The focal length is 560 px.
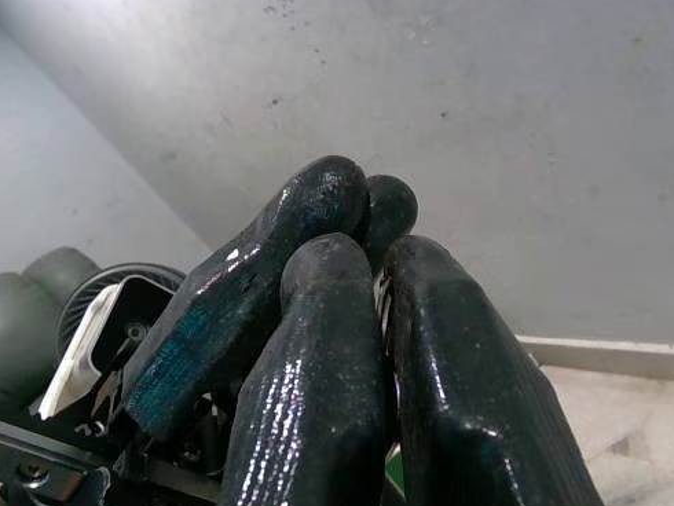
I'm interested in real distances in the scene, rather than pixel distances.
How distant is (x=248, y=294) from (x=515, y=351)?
5.4 cm

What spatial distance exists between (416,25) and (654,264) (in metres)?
0.523

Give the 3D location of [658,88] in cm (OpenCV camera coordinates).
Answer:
(40.1, -20.5, 67.4)

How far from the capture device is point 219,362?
107mm

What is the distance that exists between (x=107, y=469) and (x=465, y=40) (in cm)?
79.6

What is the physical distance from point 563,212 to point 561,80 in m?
0.232

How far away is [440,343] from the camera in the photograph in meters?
0.065

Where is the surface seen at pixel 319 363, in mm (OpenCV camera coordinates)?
(-2, 12, 62)

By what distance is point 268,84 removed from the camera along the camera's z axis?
114.0cm

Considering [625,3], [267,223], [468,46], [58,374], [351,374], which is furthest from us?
[468,46]

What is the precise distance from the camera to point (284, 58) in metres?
1.050

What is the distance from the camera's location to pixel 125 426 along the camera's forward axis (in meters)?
0.125

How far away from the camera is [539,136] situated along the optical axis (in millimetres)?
822

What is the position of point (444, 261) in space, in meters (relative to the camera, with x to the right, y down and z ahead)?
(0.017, 0.001, 0.089)

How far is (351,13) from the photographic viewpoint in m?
0.878

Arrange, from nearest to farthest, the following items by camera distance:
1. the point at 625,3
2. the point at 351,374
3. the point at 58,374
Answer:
the point at 351,374 < the point at 58,374 < the point at 625,3

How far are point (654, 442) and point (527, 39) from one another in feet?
2.282

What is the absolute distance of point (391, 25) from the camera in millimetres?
846

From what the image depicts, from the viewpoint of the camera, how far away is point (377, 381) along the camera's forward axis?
6.3 centimetres

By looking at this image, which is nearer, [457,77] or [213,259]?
[213,259]

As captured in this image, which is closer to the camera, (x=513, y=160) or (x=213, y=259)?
(x=213, y=259)

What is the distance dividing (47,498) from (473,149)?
87.4 cm

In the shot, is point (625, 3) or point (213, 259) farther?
point (625, 3)
